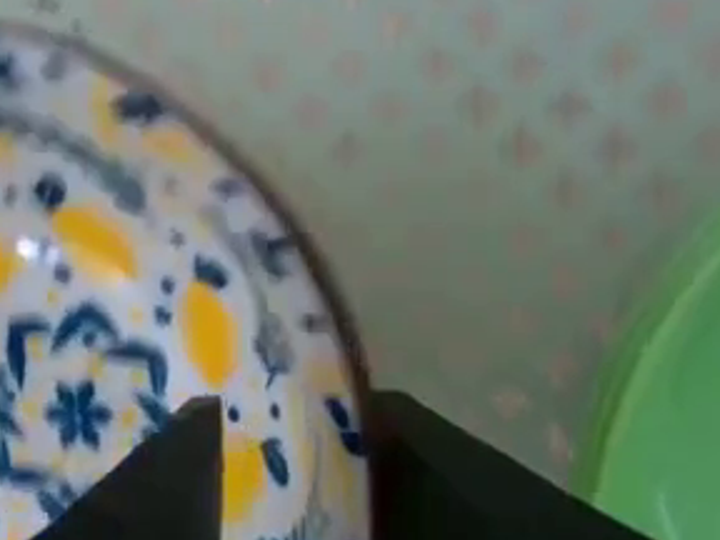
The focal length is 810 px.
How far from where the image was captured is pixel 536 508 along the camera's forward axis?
7.7 centimetres

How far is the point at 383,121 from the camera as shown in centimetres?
29.3

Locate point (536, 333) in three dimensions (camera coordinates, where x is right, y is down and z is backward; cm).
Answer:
(5.8, 2.2, -29.3)

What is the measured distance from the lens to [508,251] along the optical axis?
29.3 cm

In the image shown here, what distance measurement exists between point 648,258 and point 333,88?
0.120m

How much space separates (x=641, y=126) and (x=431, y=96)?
0.068 meters

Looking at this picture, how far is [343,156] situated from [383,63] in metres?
0.034

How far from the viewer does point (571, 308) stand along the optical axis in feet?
0.958

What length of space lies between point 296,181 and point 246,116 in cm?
3.0

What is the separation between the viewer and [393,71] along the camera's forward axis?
29.2 centimetres

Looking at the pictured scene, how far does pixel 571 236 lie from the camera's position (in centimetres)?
29.1

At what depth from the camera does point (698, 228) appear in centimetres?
28.8

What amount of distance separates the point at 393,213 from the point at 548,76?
0.068 meters

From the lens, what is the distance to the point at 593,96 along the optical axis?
28.8cm

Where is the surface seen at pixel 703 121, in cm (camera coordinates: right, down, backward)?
(10.8, -4.7, -28.6)

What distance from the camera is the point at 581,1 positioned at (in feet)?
0.940

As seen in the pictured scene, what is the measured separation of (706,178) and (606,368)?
0.226 ft

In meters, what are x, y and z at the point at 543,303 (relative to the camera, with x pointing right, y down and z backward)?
(0.060, 0.012, -0.293)
